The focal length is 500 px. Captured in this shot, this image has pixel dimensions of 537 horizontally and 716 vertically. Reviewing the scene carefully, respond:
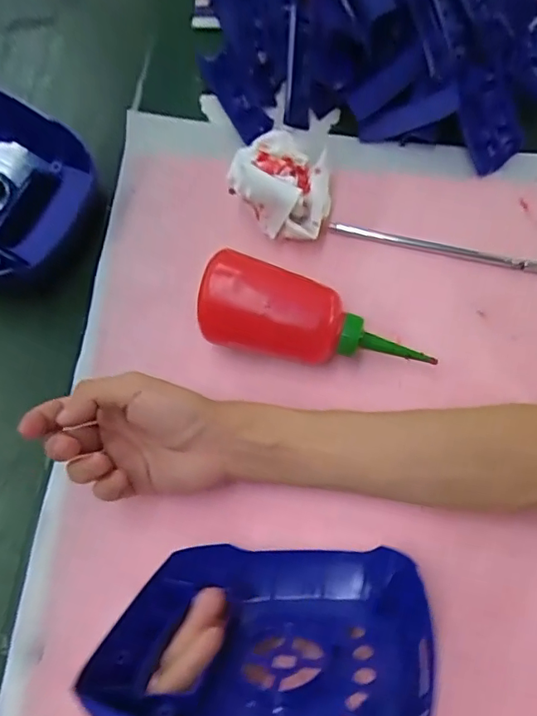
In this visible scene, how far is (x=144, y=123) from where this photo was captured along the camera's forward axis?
0.511 m

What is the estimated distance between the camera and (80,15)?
2.113 ft

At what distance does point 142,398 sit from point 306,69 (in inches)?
12.19

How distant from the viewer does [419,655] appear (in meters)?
0.240

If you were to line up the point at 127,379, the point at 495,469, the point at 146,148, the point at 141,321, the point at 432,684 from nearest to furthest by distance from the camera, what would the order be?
the point at 432,684
the point at 495,469
the point at 127,379
the point at 141,321
the point at 146,148

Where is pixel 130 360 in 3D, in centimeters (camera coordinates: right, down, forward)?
(-10.4, 1.1, 42.7)

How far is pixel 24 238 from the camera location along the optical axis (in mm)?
457

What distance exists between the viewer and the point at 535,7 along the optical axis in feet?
1.667

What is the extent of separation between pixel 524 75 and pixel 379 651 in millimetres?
487

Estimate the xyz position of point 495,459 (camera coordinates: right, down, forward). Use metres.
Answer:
(0.144, 0.066, 0.296)

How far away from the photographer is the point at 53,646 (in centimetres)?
33.7

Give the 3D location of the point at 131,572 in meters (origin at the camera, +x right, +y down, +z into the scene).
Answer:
(-0.103, 0.165, 0.369)

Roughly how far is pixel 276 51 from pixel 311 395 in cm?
28.7

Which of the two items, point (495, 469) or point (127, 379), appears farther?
point (127, 379)

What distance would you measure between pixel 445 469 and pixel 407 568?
0.071 meters

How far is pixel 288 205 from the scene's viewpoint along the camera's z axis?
1.354 ft

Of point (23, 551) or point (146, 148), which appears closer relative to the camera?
point (23, 551)

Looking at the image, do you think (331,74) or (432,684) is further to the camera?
(331,74)

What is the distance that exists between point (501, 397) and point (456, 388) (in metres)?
0.036

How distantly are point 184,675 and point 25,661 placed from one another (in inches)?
6.12

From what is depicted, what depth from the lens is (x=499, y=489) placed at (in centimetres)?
29.6

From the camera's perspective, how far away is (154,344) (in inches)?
17.04

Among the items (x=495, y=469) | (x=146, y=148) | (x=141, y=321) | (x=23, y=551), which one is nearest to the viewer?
(x=495, y=469)
